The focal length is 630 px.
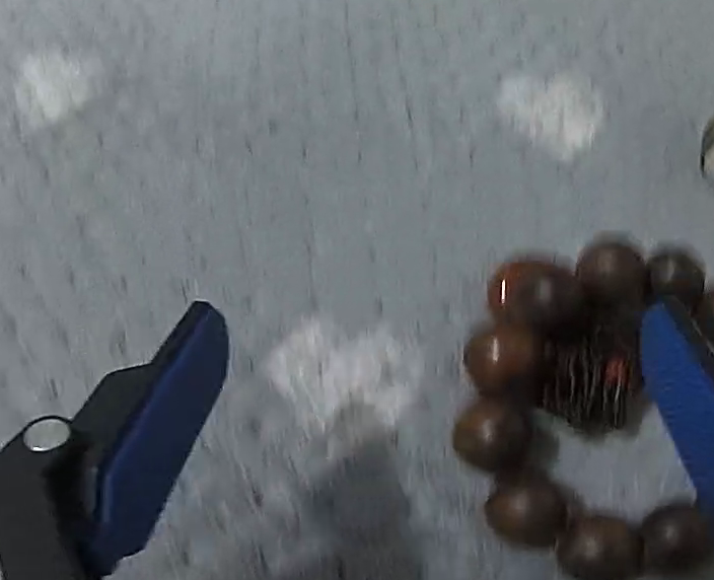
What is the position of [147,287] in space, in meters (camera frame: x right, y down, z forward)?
(-0.059, 0.001, 0.171)

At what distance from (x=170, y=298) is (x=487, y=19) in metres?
0.163

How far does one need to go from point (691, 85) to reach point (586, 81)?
1.81 inches

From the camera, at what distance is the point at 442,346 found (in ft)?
0.543

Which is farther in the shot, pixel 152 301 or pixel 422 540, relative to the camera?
pixel 152 301

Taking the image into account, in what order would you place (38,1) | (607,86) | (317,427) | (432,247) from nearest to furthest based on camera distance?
(317,427)
(432,247)
(607,86)
(38,1)

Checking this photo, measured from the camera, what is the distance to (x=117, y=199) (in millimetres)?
186

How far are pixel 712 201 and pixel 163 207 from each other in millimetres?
178

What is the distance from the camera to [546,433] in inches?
5.99

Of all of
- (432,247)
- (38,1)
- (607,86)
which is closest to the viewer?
(432,247)

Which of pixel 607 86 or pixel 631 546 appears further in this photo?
pixel 607 86

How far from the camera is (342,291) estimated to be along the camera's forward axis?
0.174 m

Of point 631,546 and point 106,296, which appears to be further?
point 106,296

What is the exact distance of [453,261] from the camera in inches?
7.01

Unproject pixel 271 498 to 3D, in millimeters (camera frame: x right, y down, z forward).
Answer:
(-21, 50, 144)

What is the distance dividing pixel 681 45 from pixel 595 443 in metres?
0.176

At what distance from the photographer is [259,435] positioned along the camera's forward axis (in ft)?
0.500

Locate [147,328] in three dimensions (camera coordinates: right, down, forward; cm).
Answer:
(-5.7, 1.2, 16.5)

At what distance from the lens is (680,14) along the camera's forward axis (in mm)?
233

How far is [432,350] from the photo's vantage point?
16.5 centimetres

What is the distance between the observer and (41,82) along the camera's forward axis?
0.692 ft

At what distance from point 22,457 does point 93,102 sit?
6.53 inches
